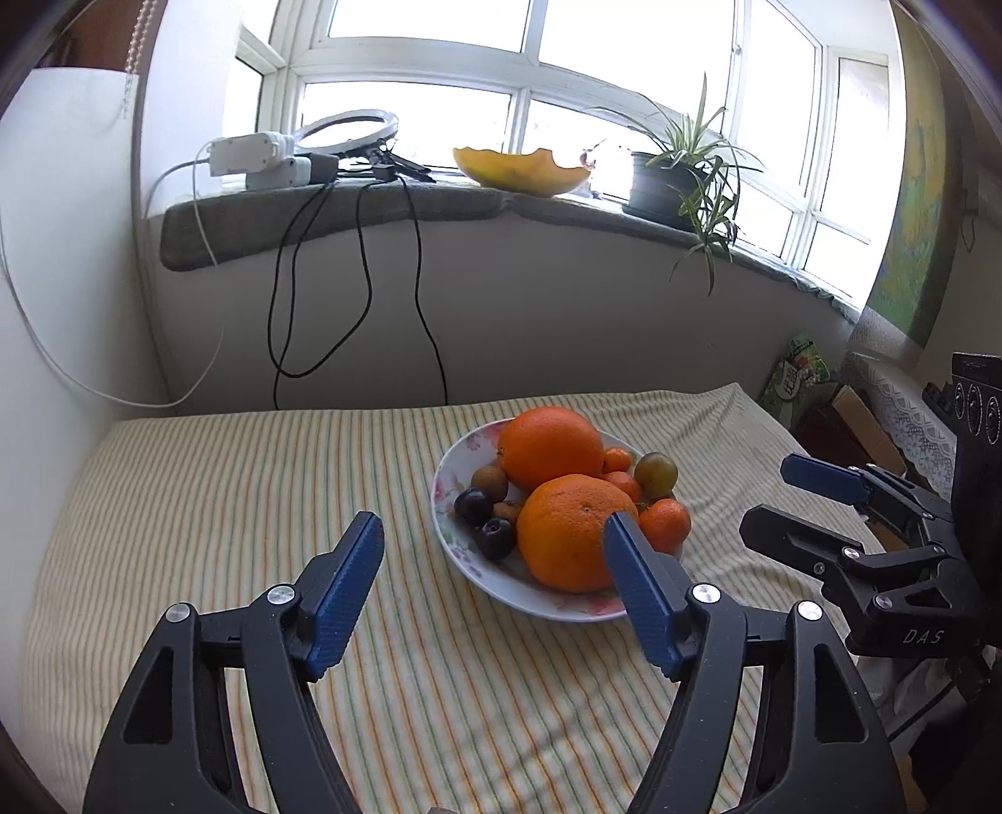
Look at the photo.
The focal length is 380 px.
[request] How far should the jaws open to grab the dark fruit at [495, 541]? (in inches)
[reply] 0.9 in
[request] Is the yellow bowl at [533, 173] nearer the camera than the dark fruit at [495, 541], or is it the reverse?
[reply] The dark fruit
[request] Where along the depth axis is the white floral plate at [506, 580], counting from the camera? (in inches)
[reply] 8.1 in
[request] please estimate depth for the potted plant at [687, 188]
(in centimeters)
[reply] 41.7 cm
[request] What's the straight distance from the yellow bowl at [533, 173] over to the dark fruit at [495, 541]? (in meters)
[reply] 0.402 m
